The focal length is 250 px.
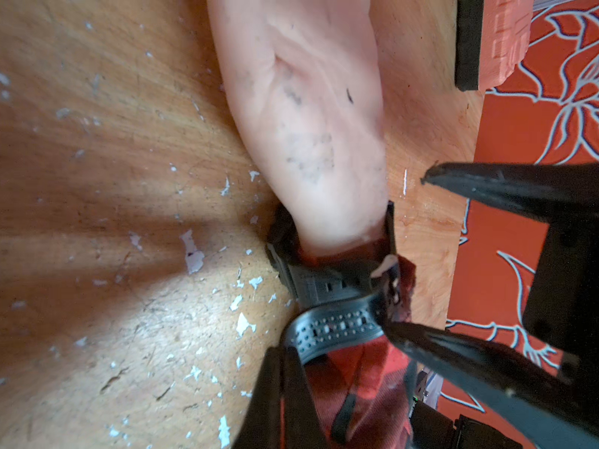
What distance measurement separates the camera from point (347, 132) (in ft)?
0.363

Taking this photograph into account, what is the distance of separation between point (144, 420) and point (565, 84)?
33.35 inches

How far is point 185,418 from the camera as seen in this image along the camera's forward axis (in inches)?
4.89

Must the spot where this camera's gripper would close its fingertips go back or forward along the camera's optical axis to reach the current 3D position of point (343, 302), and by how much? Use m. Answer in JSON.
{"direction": "forward", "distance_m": 0.029}

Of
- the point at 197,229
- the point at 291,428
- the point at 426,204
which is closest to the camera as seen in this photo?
the point at 291,428

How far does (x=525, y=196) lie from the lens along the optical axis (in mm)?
121

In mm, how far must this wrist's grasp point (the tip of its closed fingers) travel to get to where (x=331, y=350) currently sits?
43

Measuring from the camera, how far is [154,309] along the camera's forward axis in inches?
4.09

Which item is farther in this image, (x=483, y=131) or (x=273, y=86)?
(x=483, y=131)

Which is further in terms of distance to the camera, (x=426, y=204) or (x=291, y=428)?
(x=426, y=204)

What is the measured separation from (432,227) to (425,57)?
0.754 ft

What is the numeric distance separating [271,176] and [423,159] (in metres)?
0.290

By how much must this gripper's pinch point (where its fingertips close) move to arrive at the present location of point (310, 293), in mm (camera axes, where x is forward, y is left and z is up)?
(32, -12, 15)

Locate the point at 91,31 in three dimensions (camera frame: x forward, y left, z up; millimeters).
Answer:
(74, 67, 58)

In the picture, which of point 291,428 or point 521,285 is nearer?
point 291,428

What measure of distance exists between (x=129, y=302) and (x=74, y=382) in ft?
0.096

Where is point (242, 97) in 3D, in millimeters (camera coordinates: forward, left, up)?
(88, 21, 43)

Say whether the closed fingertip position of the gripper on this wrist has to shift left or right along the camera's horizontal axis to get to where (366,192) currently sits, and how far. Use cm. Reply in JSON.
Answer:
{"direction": "right", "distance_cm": 3.9}

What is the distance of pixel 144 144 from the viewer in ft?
0.299

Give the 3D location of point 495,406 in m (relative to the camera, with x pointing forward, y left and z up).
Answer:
(0.134, -0.096, -0.084)

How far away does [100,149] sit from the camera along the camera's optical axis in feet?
0.266

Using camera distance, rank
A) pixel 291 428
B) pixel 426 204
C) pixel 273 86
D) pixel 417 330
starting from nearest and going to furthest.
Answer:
pixel 291 428, pixel 273 86, pixel 417 330, pixel 426 204

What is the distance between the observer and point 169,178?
10.0 centimetres

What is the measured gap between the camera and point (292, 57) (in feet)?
0.293

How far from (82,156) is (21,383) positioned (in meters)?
0.071

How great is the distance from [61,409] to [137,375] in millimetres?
24

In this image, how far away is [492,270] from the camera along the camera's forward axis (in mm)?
642
